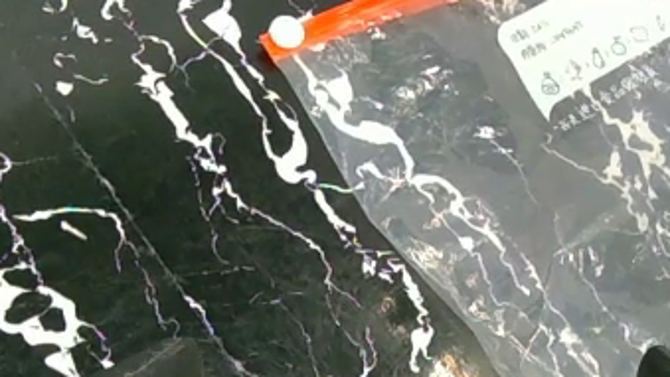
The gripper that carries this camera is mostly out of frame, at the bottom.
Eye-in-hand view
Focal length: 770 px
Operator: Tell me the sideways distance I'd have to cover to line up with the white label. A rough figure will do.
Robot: 10 centimeters to the right
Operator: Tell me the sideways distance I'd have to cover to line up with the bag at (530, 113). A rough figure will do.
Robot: 6 centimeters to the right
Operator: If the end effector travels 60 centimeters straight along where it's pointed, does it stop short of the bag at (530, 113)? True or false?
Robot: false
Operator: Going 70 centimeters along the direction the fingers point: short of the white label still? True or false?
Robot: false
